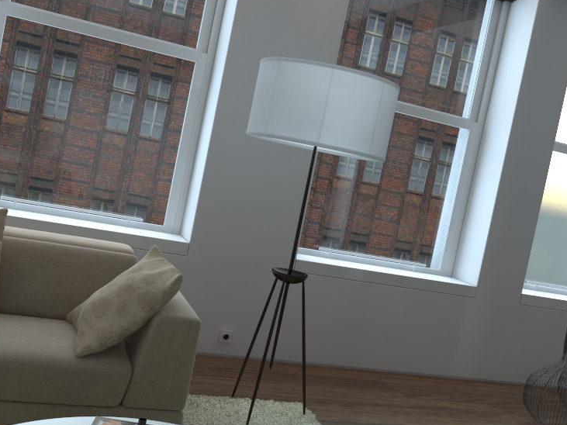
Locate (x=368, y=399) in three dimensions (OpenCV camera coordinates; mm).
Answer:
(498, 1097, 4055)

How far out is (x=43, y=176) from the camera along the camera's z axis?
13.7 ft

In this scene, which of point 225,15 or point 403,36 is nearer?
point 225,15

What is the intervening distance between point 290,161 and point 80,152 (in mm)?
1286

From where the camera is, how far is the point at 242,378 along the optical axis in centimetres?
399

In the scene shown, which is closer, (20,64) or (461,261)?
(20,64)

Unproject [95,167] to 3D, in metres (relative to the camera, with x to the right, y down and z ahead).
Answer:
(-1.15, -0.28, 4.26)

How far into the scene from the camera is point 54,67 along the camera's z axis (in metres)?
4.11

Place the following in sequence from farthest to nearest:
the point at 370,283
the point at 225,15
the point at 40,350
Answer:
the point at 370,283, the point at 225,15, the point at 40,350

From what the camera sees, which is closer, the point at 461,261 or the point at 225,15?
the point at 225,15

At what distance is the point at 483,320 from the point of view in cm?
492

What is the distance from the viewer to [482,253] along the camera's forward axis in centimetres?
487

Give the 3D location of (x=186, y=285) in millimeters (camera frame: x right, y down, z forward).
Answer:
(-587, 444, 4194)

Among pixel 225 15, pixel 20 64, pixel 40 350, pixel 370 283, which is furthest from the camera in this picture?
pixel 370 283

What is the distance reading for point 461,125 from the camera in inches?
198

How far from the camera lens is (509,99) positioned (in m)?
4.86

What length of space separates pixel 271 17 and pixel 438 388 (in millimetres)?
2634

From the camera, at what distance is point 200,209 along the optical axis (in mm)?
4161

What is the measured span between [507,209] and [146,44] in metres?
2.72

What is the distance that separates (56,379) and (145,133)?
2.08m

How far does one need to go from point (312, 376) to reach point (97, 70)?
2289mm

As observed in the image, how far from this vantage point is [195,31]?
14.4ft

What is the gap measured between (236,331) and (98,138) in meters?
1.47
